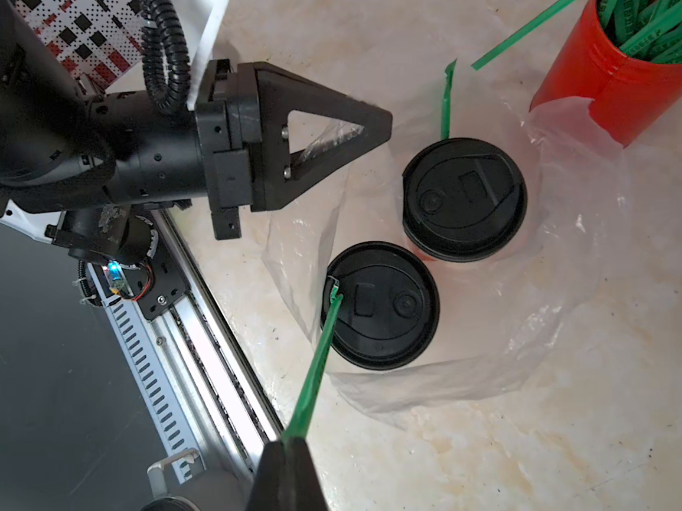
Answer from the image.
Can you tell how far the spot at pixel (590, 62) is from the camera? Depth: 37.6 cm.
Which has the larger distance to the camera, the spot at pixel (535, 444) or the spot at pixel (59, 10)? The spot at pixel (59, 10) is deeper.
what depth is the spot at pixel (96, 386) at Estimated at 48.4 cm.
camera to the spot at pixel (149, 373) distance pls About 47.9 cm.
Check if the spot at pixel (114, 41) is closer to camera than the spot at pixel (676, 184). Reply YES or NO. NO
